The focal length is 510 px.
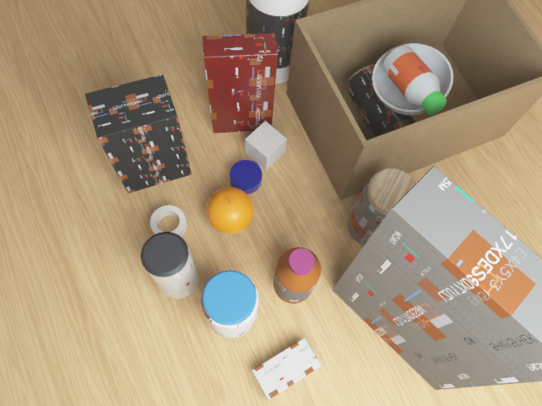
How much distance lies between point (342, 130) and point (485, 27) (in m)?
0.31

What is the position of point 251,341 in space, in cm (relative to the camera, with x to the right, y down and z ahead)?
(-2.5, 18.3, 67.5)

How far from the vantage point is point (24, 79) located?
808 mm

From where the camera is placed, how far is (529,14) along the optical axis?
35.74 inches

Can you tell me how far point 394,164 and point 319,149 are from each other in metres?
0.12

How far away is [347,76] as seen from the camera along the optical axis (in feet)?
2.74

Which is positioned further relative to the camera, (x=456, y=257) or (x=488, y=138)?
(x=488, y=138)

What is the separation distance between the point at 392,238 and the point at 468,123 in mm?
317

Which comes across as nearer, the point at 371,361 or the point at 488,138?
the point at 371,361

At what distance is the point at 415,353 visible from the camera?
0.62 meters

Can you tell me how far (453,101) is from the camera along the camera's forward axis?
82.7cm

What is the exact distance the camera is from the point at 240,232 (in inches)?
28.77

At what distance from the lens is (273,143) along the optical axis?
73.7cm

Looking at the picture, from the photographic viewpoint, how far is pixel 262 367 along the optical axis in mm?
641

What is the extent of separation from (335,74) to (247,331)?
0.42m

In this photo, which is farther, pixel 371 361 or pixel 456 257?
pixel 371 361

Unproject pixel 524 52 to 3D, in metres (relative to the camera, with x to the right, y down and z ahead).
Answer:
(0.356, -0.211, 0.695)

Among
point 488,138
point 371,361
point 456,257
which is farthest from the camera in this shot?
point 488,138

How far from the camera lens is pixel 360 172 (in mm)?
676

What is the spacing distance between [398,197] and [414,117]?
25.5cm

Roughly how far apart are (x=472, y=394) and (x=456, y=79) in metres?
0.50

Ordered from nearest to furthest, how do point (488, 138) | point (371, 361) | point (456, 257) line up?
point (456, 257), point (371, 361), point (488, 138)

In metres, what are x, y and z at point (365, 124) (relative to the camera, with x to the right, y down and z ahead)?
(0.150, -0.125, 0.802)
